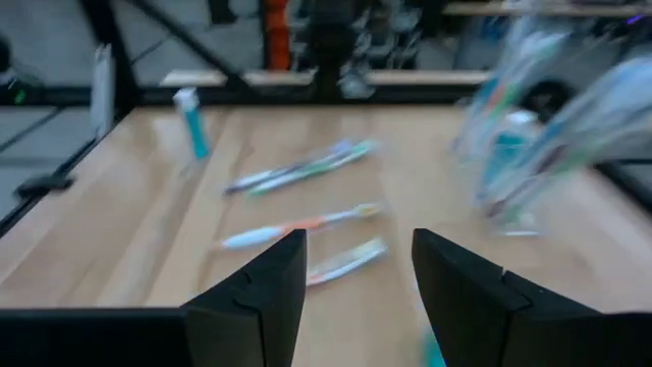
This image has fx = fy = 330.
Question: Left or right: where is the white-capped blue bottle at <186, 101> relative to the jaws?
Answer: left

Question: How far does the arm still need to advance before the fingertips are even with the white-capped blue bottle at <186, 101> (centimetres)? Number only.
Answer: 34.2

